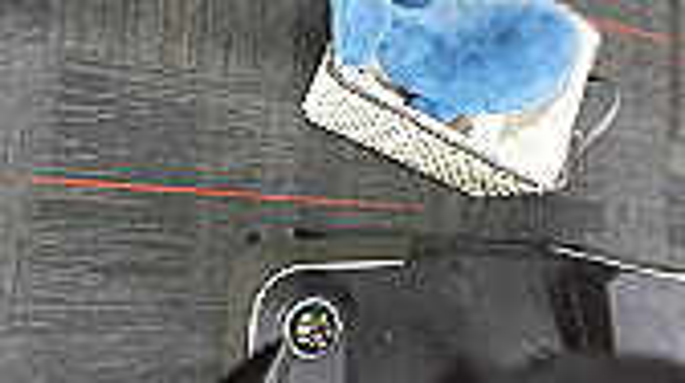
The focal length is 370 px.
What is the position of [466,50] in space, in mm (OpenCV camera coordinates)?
(169, -198, 478)

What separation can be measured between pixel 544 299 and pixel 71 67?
73.7 centimetres

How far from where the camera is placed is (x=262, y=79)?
61.1cm

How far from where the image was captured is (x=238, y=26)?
60.1cm

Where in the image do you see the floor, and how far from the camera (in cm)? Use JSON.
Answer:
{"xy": [148, 132], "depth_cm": 56.2}

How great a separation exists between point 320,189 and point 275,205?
8.2cm

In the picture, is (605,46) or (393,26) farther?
(605,46)

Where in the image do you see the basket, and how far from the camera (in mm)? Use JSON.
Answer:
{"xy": [450, 140], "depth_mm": 515}

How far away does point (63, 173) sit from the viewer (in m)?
0.529

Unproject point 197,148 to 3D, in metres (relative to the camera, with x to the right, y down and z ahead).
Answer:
(-0.223, -0.084, 0.581)

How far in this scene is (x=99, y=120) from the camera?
0.544 meters

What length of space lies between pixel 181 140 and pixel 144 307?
26.3cm

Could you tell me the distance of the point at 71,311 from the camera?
20.73 inches

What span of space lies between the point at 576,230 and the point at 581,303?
1.228 feet

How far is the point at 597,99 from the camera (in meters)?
0.808

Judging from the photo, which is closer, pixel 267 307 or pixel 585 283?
pixel 267 307

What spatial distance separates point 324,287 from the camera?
0.348 meters

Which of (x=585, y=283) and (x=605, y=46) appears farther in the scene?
(x=605, y=46)

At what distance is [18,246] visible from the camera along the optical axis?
0.511 meters
